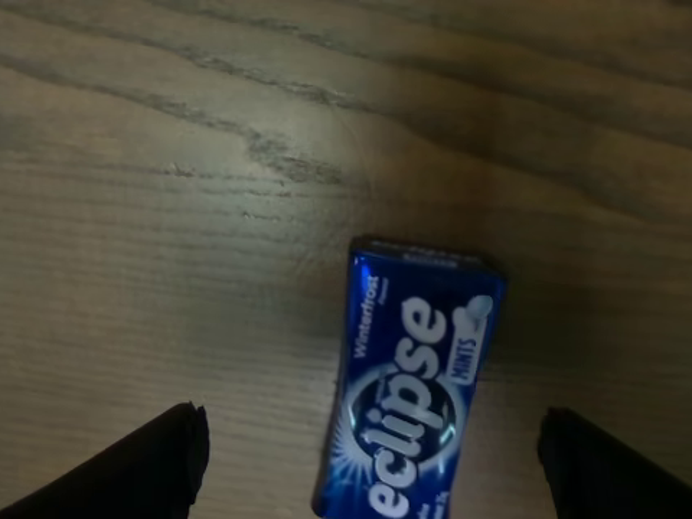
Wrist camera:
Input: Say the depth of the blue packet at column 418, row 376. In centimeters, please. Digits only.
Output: 11.2
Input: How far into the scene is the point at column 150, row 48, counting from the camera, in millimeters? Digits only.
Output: 130
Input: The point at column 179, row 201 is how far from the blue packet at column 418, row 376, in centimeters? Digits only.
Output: 8.2
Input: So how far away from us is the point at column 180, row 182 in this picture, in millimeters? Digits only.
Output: 136
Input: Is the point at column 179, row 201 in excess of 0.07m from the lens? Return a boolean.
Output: true
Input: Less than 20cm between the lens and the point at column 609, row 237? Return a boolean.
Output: true
